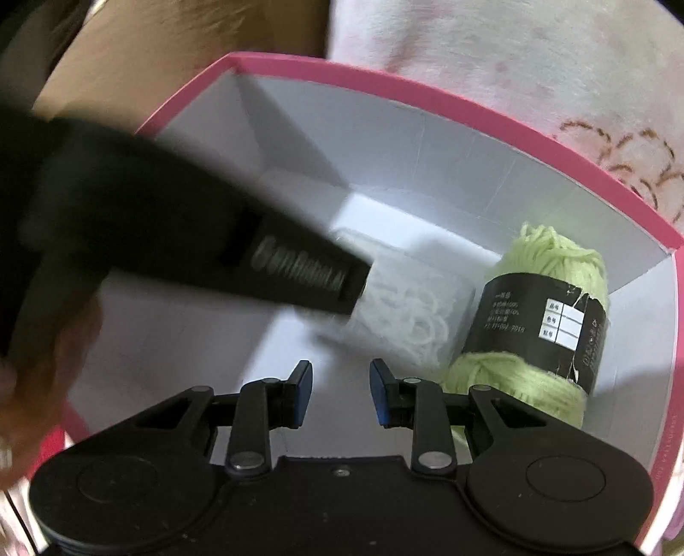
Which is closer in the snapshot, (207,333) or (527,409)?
(527,409)

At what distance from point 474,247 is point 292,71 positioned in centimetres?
16.4

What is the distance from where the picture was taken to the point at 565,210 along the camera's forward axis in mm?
134

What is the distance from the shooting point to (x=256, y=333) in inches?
7.73

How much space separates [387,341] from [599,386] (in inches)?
6.12

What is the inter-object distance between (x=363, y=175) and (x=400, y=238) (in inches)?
2.00

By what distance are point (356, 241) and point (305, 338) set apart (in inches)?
2.80

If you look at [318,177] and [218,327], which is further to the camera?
[318,177]

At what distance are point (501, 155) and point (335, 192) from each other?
124 millimetres

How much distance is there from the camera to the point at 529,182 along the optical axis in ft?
0.446

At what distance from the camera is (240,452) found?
5.9 centimetres

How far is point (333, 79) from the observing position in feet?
0.467

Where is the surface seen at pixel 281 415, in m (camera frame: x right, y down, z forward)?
(-0.018, 0.037, 0.094)

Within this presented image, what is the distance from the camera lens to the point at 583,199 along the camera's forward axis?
12.0cm

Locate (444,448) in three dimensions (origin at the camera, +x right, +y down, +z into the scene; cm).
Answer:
(2.2, 3.3, 6.0)

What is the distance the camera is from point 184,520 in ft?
0.124

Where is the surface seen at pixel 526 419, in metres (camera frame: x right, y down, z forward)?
(0.051, 0.033, 0.071)

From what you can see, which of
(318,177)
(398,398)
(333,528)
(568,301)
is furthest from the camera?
(318,177)

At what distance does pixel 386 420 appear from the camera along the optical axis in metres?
0.100

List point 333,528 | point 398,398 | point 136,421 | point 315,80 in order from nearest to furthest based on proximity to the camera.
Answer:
point 333,528 → point 136,421 → point 398,398 → point 315,80

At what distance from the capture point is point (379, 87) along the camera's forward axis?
0.445ft

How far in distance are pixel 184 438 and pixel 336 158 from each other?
0.644 feet

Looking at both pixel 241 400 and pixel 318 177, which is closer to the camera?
pixel 241 400
